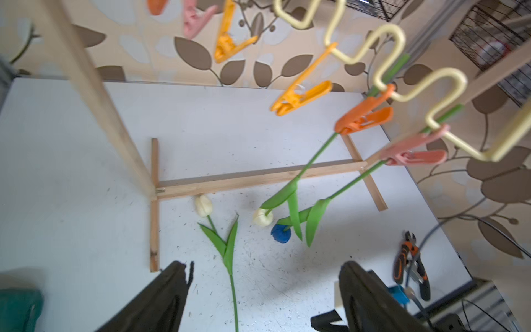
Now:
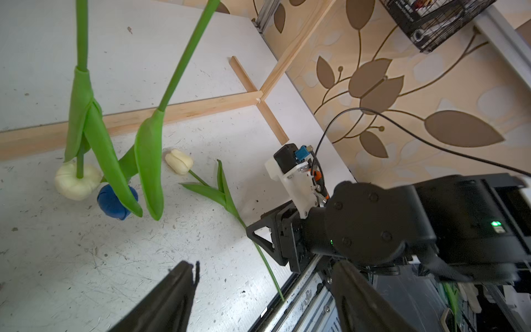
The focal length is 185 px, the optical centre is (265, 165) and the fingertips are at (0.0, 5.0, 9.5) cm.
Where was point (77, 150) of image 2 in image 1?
[275, 205]
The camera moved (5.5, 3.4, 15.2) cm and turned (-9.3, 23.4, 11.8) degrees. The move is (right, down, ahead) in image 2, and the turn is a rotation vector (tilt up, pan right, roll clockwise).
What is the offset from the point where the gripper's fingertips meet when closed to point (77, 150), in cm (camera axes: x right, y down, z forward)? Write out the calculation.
In image 1: (275, 205)
Lens distortion: small
Corrected for the turn = (275, 205) rotated by (9.3, -23.4, -11.8) degrees = (203, 181)
Shift in x = 203 - 77 = 126 px
Pixels from centre = 203 - 265 = -62 px
Depth = (focal length · move right - pixels from centre · move ahead) / shift = (185 · 5.5 - (-62) · 15.2) / 126 = (1017.5 - (-942.4)) / 126 = 1959.9 / 126 = 15.6 cm
Right of the camera = (x - centre x) · depth / focal length = (77 - 265) · 15.6 / 185 = -15.9 cm
Down from the camera = (y - centre y) · depth / focal length = (150 - 165) · 15.6 / 185 = -1.3 cm
Offset = (right, down, depth) - fingertips = (-15.9, -1.3, 15.6) - (0.0, 5.0, 9.5) = (-15.9, -6.3, 6.1) cm
Between the fingers? no
